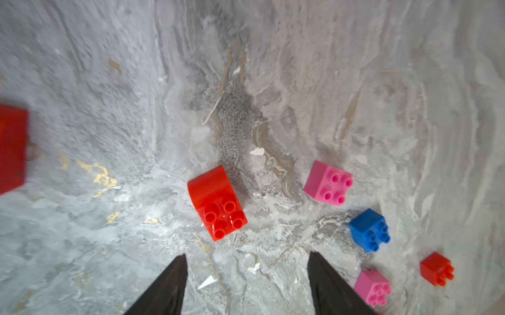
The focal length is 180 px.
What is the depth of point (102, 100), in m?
0.115
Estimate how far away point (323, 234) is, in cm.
19.7
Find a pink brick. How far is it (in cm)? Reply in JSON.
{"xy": [328, 183], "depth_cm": 15.6}
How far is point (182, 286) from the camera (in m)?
0.085
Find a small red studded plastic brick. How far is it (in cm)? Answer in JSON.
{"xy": [213, 195], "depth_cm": 13.2}
